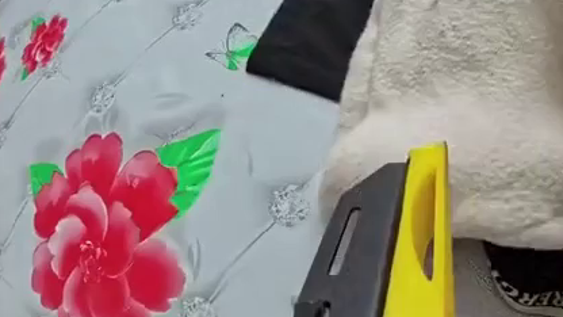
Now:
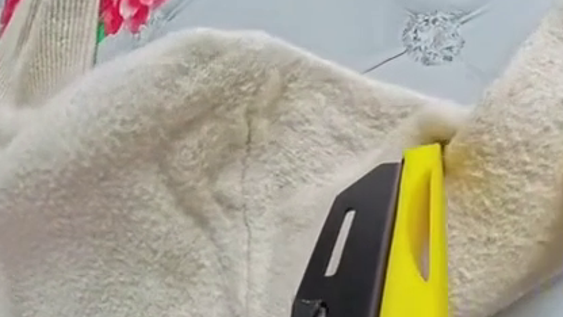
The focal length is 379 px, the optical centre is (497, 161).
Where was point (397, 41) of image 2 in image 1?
[169, 24]
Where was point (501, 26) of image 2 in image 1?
out of view
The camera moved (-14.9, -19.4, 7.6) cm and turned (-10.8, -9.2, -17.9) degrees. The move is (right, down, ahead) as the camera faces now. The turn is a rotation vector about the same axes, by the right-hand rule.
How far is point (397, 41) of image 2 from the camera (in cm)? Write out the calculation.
In image 1: (169, 24)
Lens distortion: too large to triangulate
Estimated depth ≈ 19.1 cm
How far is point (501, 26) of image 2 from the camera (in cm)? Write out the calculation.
In image 1: out of view, so can't triangulate
Estimated depth ≈ 19.8 cm
